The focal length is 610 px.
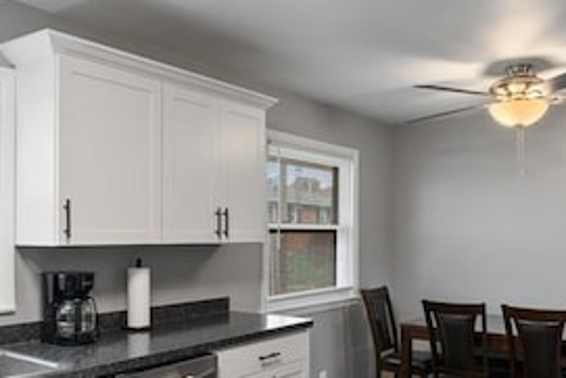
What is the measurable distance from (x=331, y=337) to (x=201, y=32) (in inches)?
99.9

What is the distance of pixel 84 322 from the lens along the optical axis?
8.88 feet

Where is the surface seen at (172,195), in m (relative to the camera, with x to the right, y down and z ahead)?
(-0.54, 0.04, 3.04)

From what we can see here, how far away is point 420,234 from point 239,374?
3.03 metres

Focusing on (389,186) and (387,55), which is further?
(389,186)

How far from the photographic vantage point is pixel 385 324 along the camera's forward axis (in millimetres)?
4672

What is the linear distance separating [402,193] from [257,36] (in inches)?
110

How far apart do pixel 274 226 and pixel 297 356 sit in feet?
4.27

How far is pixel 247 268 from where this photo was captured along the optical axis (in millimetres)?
3977

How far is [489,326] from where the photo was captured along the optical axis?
422 centimetres

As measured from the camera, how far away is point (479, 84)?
13.3 ft

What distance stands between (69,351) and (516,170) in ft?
12.6

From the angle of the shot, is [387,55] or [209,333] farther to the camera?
[387,55]

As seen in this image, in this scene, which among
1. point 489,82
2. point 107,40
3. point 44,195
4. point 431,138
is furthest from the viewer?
point 431,138

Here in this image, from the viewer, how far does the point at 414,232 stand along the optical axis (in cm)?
549

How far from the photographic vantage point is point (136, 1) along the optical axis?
2800 mm

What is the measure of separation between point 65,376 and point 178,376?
473 millimetres

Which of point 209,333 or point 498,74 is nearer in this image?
point 209,333

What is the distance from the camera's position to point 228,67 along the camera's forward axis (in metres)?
3.86

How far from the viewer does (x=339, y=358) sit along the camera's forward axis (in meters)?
4.68

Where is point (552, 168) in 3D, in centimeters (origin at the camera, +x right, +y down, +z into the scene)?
(218, -16, 481)

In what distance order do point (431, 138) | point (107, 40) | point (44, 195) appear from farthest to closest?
point (431, 138), point (107, 40), point (44, 195)

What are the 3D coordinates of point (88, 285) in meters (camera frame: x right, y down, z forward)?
(-0.87, 0.44, 2.74)
